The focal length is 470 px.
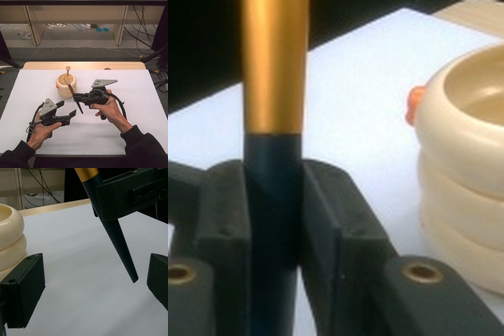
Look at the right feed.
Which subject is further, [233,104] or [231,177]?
[233,104]

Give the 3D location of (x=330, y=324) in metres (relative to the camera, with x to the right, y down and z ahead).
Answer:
(-0.001, 0.025, 0.075)

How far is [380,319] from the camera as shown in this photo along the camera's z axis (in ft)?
0.24

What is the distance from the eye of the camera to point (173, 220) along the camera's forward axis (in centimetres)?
16.6

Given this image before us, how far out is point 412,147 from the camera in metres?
0.37

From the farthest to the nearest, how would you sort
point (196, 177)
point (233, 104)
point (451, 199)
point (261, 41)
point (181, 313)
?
1. point (233, 104)
2. point (451, 199)
3. point (196, 177)
4. point (261, 41)
5. point (181, 313)

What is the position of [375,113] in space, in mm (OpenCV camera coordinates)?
(30, -46, 410)

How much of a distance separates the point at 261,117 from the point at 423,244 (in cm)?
22.7

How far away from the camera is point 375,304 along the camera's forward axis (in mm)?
73

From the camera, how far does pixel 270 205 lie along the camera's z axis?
0.09 metres

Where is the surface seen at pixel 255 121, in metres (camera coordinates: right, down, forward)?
(-0.014, -0.008, 0.082)

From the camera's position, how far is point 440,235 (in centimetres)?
26.3

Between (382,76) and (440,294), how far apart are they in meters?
0.40

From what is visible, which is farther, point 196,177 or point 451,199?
point 451,199

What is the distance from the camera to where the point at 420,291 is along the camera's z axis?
6.7cm

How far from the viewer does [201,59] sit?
2.200 ft

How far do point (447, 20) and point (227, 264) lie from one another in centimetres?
55.3

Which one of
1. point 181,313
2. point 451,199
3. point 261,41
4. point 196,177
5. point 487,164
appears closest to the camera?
point 181,313

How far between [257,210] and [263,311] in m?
0.02

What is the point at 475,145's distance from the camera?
21.0 centimetres

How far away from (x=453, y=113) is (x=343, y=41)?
33.0cm

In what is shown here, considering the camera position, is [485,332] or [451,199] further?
[451,199]
